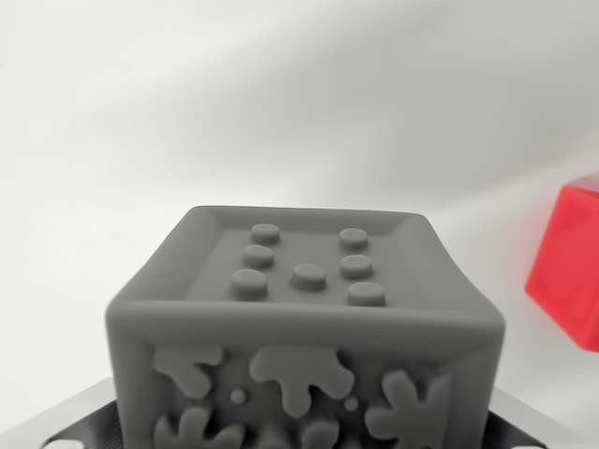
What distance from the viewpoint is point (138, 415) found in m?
0.075

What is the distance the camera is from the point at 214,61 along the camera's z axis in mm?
203

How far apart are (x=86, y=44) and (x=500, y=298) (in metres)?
0.221

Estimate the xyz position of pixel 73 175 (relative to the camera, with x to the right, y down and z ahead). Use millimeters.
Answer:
(-107, -23, 218)

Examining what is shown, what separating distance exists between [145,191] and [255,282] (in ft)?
0.529

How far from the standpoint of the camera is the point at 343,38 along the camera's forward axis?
199mm

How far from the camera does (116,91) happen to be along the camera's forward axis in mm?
207

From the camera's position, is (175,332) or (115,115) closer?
(175,332)

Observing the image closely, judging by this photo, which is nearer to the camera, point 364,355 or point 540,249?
point 364,355

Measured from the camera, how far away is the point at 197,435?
7.4 cm

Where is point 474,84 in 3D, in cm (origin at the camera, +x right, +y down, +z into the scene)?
(7.2, -6.1, 20.4)

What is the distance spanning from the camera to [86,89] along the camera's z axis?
20.7 cm

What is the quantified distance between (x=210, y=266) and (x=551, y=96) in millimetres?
183

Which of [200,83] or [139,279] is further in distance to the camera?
[200,83]

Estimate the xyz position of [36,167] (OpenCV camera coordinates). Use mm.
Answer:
(-123, -27, 218)

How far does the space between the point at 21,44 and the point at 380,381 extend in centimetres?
21.1

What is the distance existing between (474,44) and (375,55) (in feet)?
0.135

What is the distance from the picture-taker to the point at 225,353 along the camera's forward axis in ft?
0.228

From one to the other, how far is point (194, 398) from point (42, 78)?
0.617ft

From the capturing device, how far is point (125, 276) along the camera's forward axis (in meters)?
0.233

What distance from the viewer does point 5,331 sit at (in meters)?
0.243
